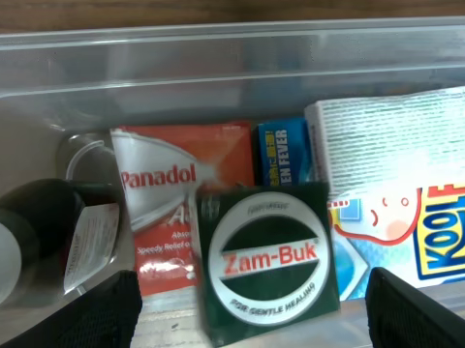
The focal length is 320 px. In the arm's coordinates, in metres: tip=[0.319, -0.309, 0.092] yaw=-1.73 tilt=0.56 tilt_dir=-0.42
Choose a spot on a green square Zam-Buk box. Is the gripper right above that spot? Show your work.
Green square Zam-Buk box: pixel (263, 237)
Where the gripper would land: (229, 263)
Error right in the picture ≈ 0.015 m
Error up in the picture ≈ 0.010 m
Picture right, in the arm's axes = (cos(yaw), sin(yaw)) = (cos(-1.73), sin(-1.73)) = (-0.159, -0.987)
Picture up, in the arm's axes = (-sin(yaw), cos(yaw)) = (0.987, -0.159)
Move = error right × picture right + error up × picture up = 0.015 × (-0.159, -0.987) + 0.010 × (0.987, -0.159) = (0.007, -0.016) m
Goal = tip + move = (0.319, -0.309) + (0.007, -0.016) = (0.326, -0.325) m
Length of the move = √(0.007² + (-0.016)²) = 0.017 m
Lined up (within 0.02 m)? 0.017 < 0.02, so yes
